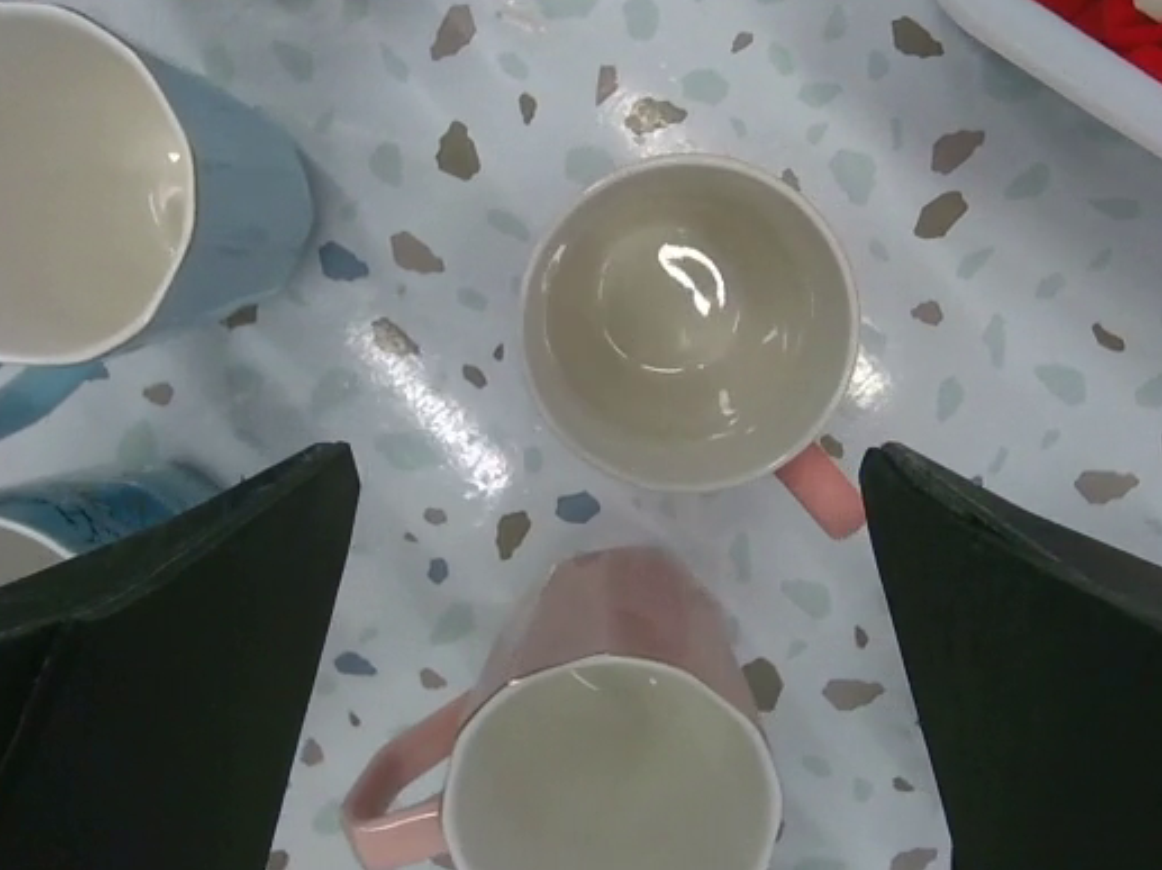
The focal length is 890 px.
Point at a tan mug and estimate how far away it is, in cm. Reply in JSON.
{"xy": [693, 311], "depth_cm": 31.3}
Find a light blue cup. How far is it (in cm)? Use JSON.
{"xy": [84, 203], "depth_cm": 26.3}
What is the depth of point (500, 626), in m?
0.33
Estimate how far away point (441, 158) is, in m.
0.31
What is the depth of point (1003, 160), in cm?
30.6
